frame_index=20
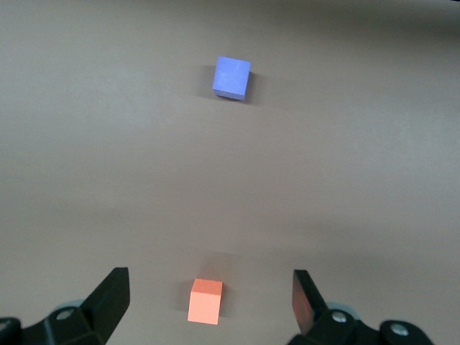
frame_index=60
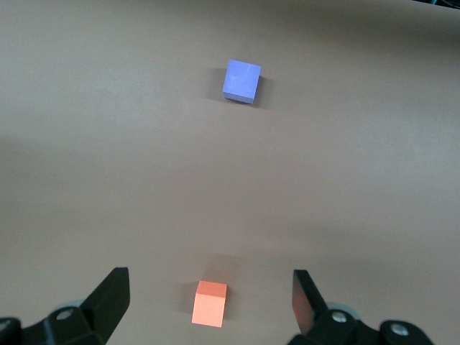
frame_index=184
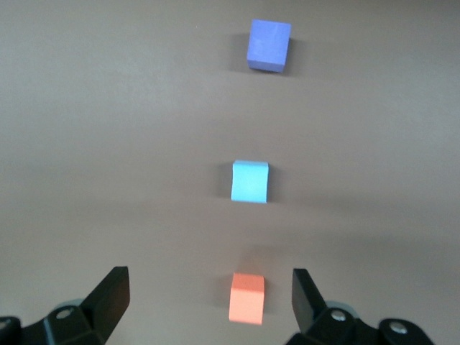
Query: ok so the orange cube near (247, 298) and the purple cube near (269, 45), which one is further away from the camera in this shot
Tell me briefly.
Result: The orange cube, I'd say.
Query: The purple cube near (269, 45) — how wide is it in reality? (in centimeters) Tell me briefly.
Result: Somewhere near 6.0 centimeters.
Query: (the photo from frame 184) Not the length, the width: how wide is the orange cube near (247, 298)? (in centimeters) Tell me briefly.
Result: I'd put it at 6.2 centimeters.
